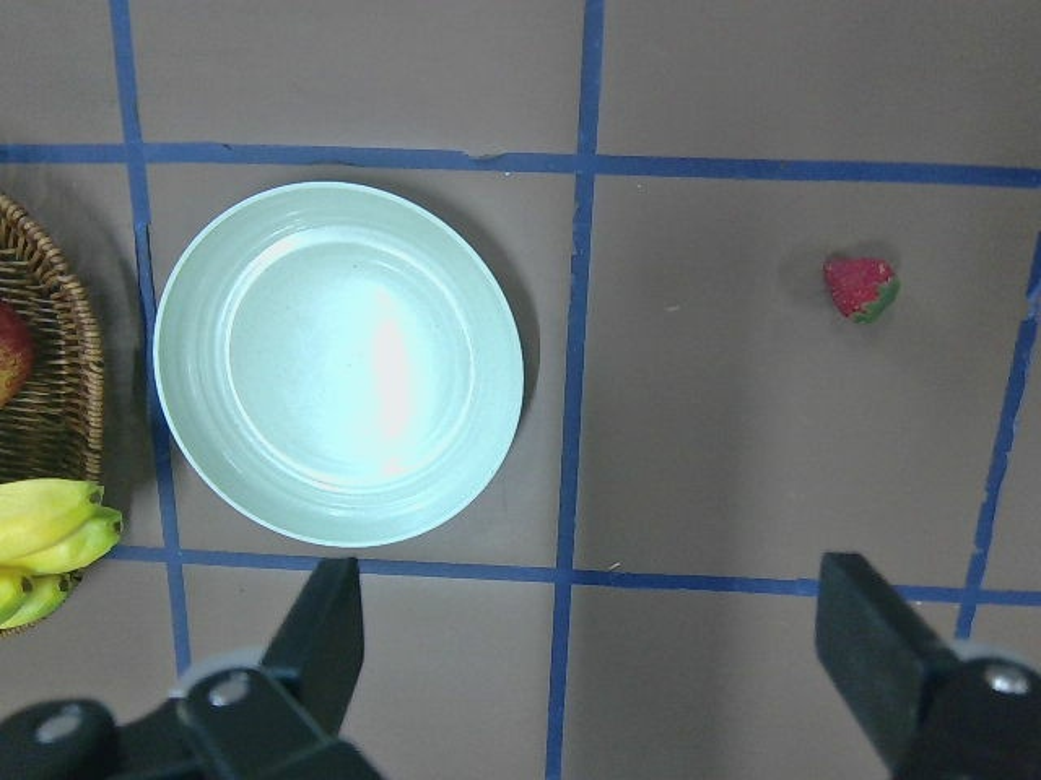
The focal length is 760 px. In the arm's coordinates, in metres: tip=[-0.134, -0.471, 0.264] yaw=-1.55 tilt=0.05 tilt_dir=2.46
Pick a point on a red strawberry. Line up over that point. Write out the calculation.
Red strawberry: pixel (862, 283)
Spot straight below the gripper: (580, 342)
Gap right in the image ≈ 0.138 m
Gap up in the image ≈ 0.033 m
Image right, in the arm's axes = (cos(yaw), sin(yaw)) = (cos(-1.55), sin(-1.55)) = (0.021, -1.000)
Image up, in the arm's axes = (-sin(yaw), cos(yaw)) = (1.000, 0.021)
Move = gap right × image right + gap up × image up = 0.138 × (0.021, -1.000) + 0.033 × (1.000, 0.021) = (0.036, -0.137) m
Goal = tip + move = (-0.134, -0.471) + (0.036, -0.137) = (-0.098, -0.608) m
Length of the move = √(0.036² + (-0.137)²) = 0.142 m
Lined up already (within 0.02 m)? 0.142 ≥ 0.02, so no
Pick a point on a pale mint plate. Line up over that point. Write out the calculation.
Pale mint plate: pixel (337, 348)
Spot straight below the gripper: (580, 342)
Gap right in the image ≈ -0.132 m
Gap up in the image ≈ -0.001 m
Image right, in the arm's axes = (cos(yaw), sin(yaw)) = (cos(-1.55), sin(-1.55)) = (0.021, -1.000)
Image up, in the arm's axes = (-sin(yaw), cos(yaw)) = (1.000, 0.021)
Move = gap right × image right + gap up × image up = -0.132 × (0.021, -1.000) + (-0.001) × (1.000, 0.021) = (-0.004, 0.132) m
Goal = tip + move = (-0.134, -0.471) + (-0.004, 0.132) = (-0.138, -0.339) m
Length of the move = √((-0.004)² + 0.132²) = 0.132 m
Lined up already (within 0.02 m)? 0.132 ≥ 0.02, so no
